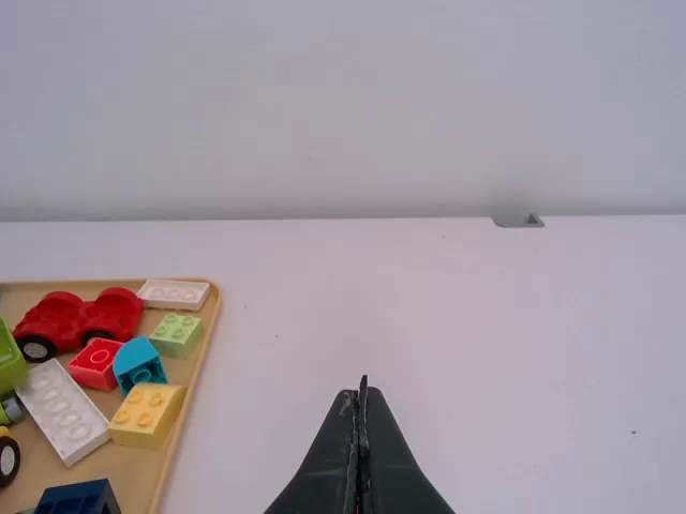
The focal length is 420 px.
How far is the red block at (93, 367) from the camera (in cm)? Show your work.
Physical span ~ 3.8 cm
Endpoints: (90, 386), (98, 338)
Apparent span = sqrt((98 - 90)**2 + (386 - 338)**2) = 49 px
Distance = focal length * physical span / apparent span = 420 * 3.8 / 49 = 32.6 cm
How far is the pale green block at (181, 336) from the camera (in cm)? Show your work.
Physical span ~ 3.6 cm
Endpoints: (161, 322), (194, 346)
Apparent span = sqrt((194 - 161)**2 + (346 - 322)**2) = 41 px
Distance = focal length * physical span / apparent span = 420 * 3.6 / 41 = 36.9 cm
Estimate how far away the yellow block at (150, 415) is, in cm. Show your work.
Physical span ~ 3.7 cm
Endpoints: (124, 401), (170, 426)
Apparent span = sqrt((170 - 124)**2 + (426 - 401)**2) = 52 px
Distance = focal length * physical span / apparent span = 420 * 3.7 / 52 = 29.9 cm
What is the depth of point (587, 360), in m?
0.355
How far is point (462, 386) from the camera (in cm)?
33.2
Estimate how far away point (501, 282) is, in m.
0.448
